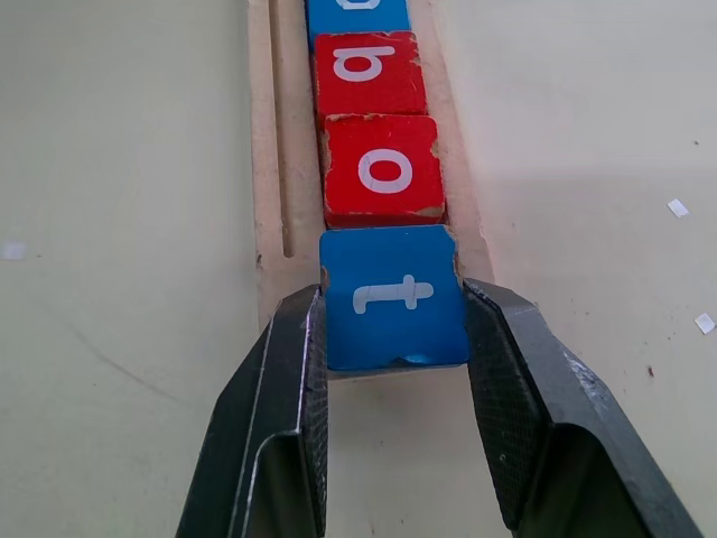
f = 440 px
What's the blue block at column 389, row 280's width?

roughly 3.0 cm

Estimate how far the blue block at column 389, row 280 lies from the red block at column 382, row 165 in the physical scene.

roughly 3.3 cm

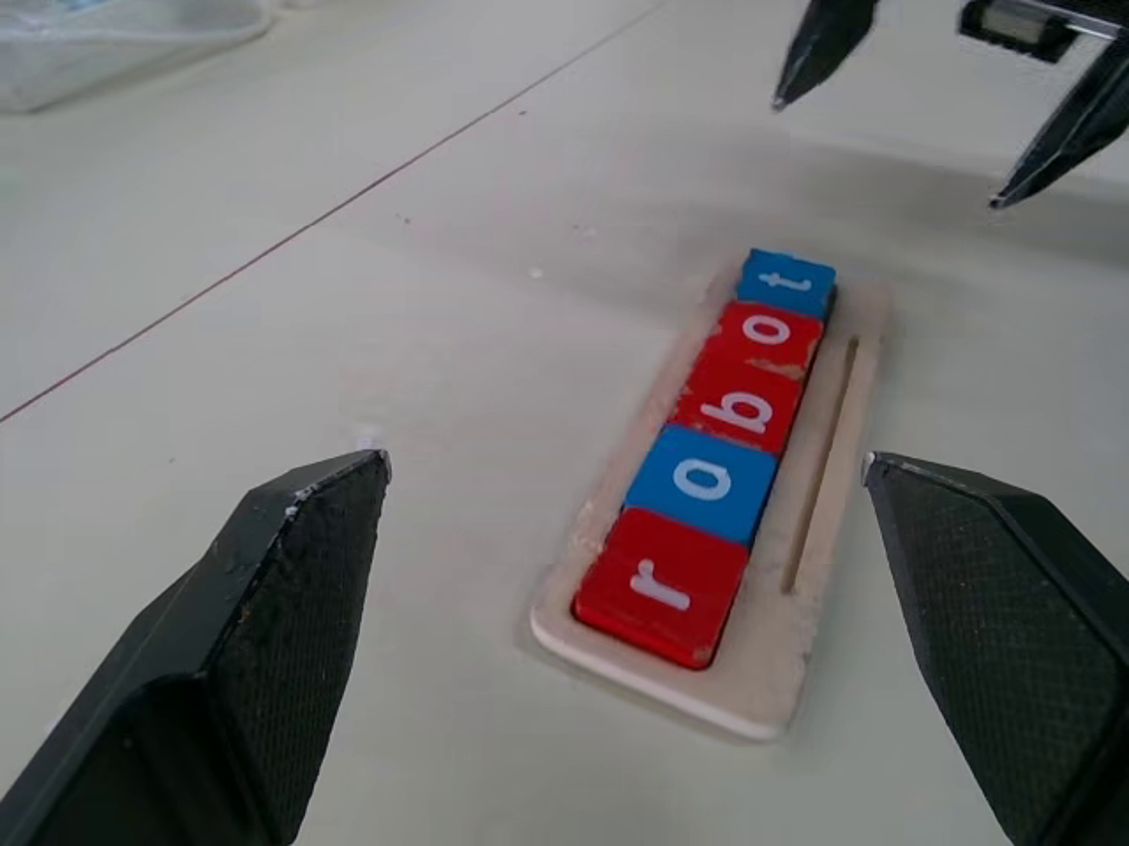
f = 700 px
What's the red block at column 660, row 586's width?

roughly 3.1 cm

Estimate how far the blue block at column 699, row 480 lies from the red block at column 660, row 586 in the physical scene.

roughly 3.2 cm

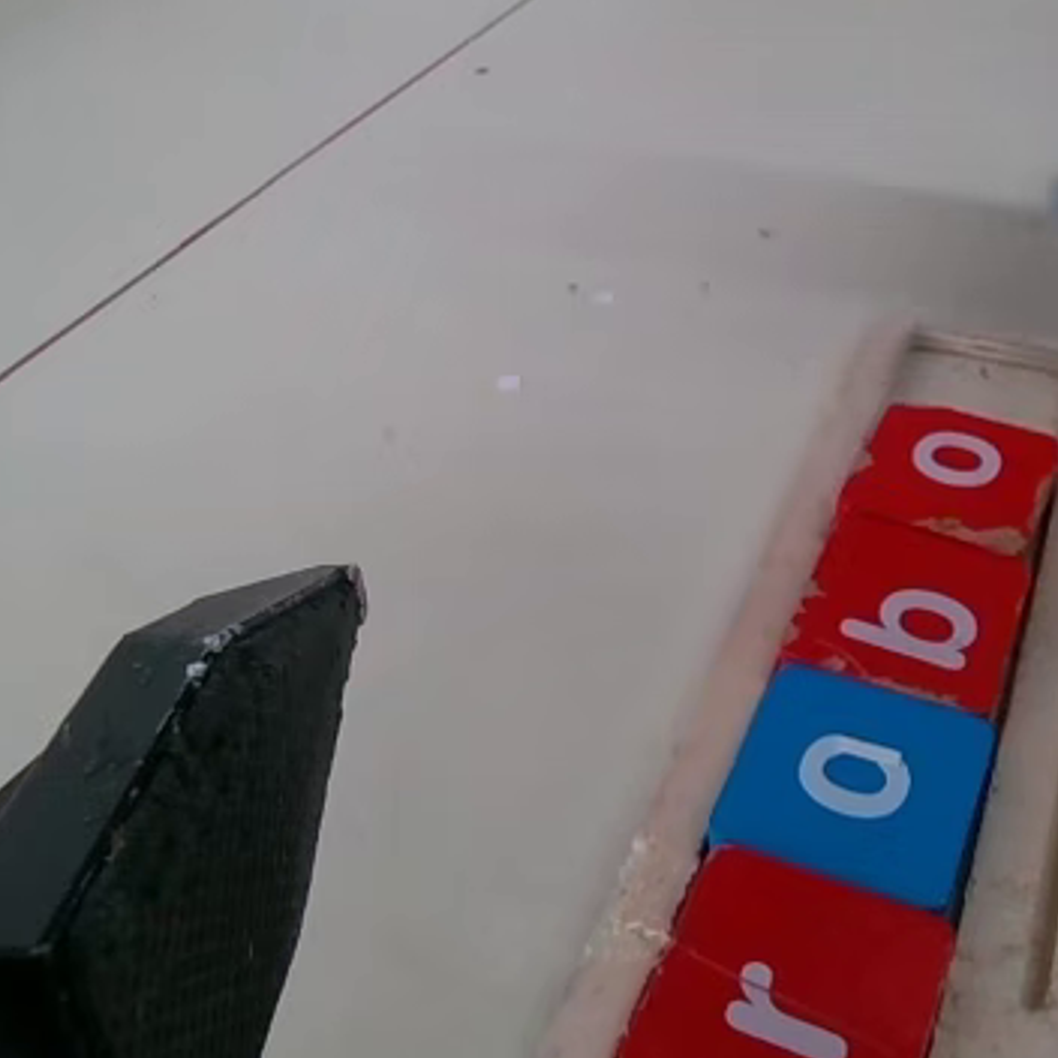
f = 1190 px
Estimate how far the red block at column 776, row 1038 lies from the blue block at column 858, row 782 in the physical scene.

roughly 3.7 cm

